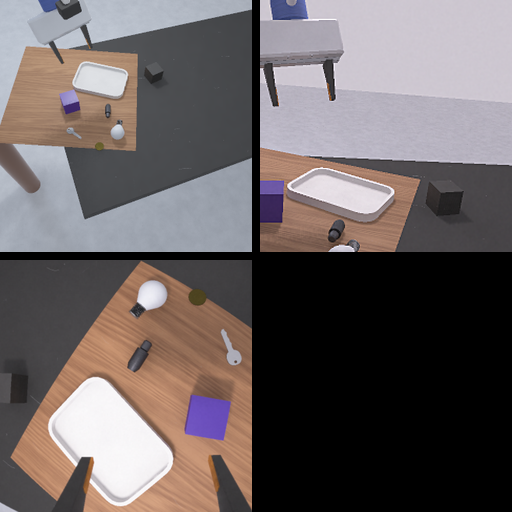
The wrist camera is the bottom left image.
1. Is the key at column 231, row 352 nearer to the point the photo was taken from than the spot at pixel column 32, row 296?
Yep.
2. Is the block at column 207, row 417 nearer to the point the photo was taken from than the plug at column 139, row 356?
Yep.
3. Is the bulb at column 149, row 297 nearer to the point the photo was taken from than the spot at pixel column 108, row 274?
Yep.
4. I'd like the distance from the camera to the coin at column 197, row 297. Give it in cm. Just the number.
31.2
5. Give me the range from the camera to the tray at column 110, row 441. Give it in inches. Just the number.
12.9
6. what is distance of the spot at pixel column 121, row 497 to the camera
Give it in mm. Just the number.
321
